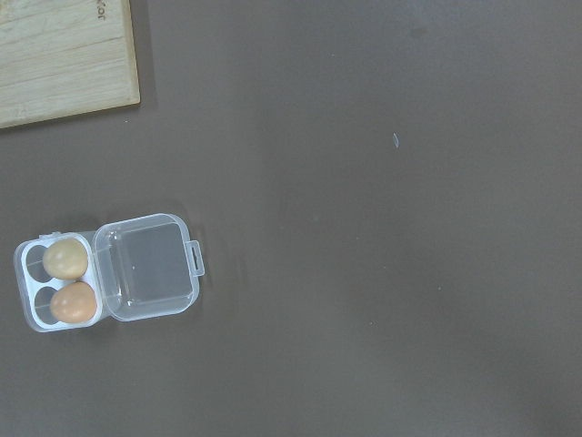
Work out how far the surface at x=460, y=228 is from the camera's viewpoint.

36.9 centimetres

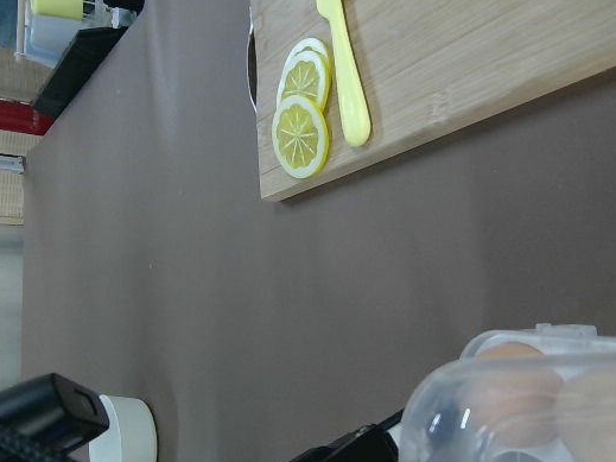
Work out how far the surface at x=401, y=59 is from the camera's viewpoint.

32.2 centimetres

